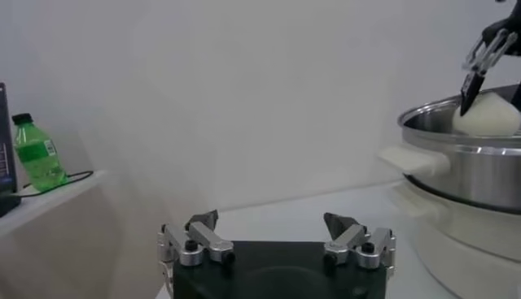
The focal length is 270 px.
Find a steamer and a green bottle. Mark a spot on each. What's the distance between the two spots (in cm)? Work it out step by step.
Steamer: pixel (472, 166), depth ~ 26.2 cm
Green bottle: pixel (37, 155), depth ~ 56.1 cm
Difference in the image plane ~ 68.6 cm
Depth difference = 56.1 - 26.2 = 29.9 cm
Distance = sqrt(difference in the image plane**2 + depth difference**2) = sqrt(68.6**2 + 29.9**2) = 74.8 cm
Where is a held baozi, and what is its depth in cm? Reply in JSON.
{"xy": [490, 119], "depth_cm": 36.3}
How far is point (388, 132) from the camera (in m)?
0.647
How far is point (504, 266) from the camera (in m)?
0.270
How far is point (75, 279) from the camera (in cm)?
89.8
